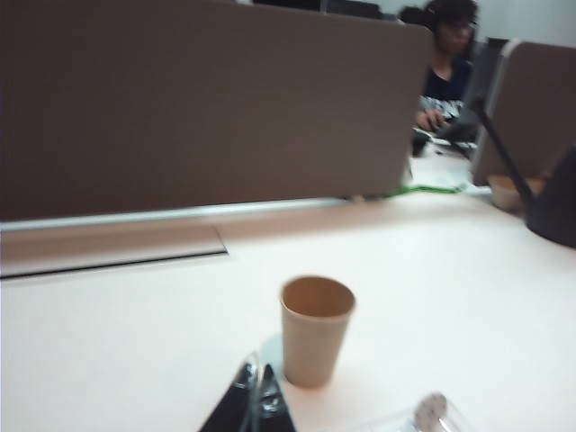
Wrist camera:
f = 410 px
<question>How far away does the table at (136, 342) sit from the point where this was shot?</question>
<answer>About 43.6 cm.</answer>
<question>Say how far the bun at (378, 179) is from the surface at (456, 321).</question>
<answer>Not visible.</answer>
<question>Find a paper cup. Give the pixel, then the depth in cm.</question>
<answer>(315, 330), 35.9 cm</answer>
